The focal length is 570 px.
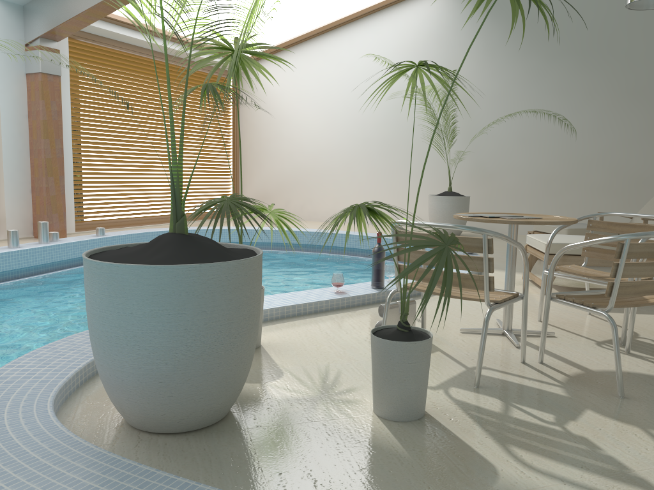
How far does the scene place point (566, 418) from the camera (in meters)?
2.26

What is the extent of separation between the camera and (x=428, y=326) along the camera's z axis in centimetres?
359

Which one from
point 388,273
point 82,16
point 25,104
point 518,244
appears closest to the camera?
point 518,244

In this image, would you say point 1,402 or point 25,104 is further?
point 25,104

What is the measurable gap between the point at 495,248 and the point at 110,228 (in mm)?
6006

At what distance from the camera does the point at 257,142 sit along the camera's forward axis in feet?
38.8

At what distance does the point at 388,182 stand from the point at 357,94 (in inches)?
69.6

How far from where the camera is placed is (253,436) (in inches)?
80.9

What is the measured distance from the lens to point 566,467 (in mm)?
1876

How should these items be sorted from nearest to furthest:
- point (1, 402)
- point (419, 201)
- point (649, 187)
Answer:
point (1, 402), point (649, 187), point (419, 201)

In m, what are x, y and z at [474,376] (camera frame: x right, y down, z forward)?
(0.70, 0.63, 2.71)

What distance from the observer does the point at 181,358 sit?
1909 millimetres

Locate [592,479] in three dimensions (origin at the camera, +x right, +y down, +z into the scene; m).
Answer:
(0.84, 0.75, 1.80)

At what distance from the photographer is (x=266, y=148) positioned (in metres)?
11.7

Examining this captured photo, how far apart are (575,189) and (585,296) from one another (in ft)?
22.4

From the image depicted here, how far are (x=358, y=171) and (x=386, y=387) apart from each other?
886 centimetres

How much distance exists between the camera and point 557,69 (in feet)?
29.6

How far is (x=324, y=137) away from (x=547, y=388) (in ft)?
29.6

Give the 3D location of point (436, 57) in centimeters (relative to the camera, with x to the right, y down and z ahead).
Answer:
(192, -329, 990)

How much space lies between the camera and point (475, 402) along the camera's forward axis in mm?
2396

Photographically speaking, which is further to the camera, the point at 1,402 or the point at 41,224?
the point at 41,224

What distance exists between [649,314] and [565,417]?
2215 millimetres

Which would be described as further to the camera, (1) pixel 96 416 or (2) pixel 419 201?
(2) pixel 419 201
